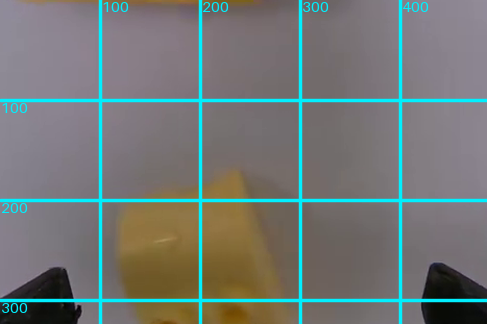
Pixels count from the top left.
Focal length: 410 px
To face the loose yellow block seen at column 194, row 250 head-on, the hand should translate 12 millimetres to the left and 14 millimetres up.
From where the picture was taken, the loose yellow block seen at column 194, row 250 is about 86 millimetres away.
